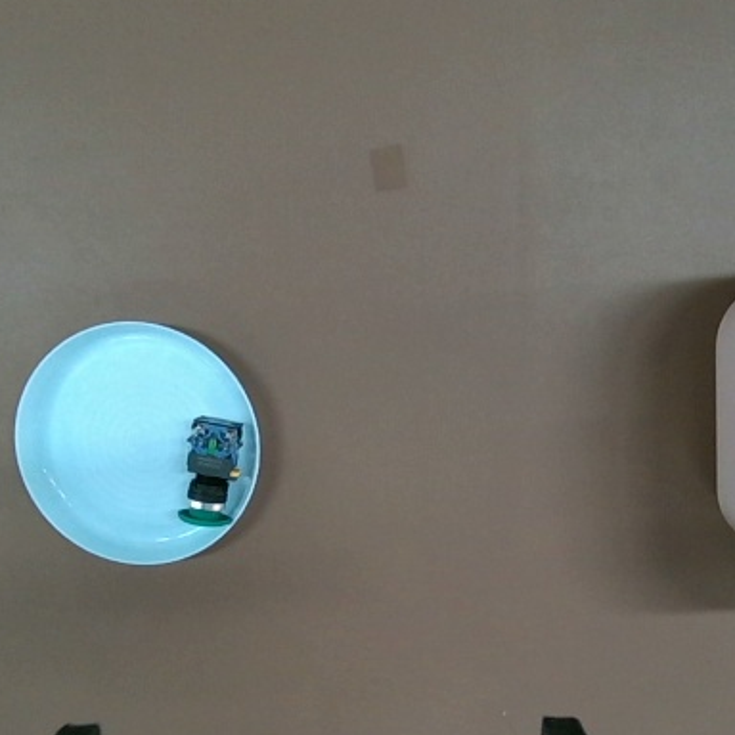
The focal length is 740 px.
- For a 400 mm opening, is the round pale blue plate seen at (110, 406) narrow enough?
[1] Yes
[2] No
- [1]
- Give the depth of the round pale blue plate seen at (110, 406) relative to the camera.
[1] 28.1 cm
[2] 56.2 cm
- [2]
